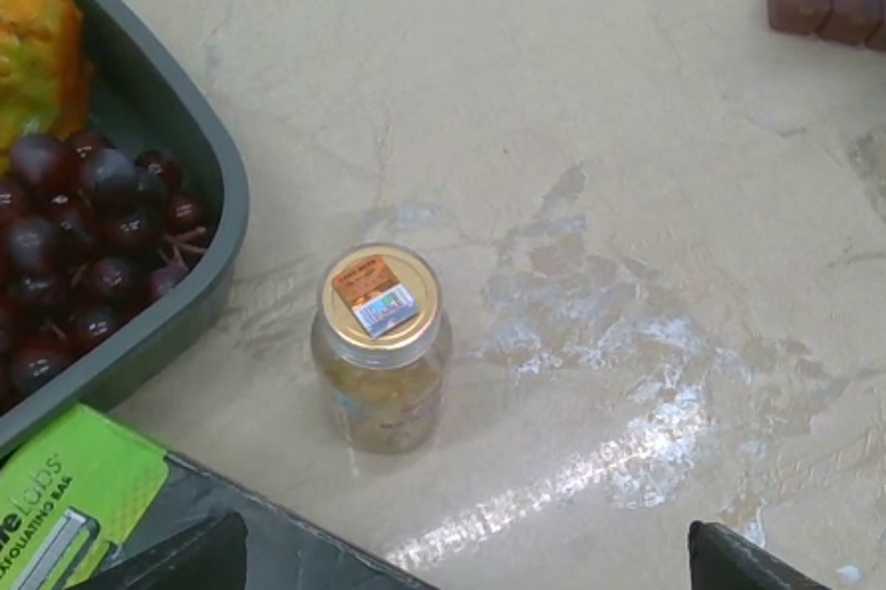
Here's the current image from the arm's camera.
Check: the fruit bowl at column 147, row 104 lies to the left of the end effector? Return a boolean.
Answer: true
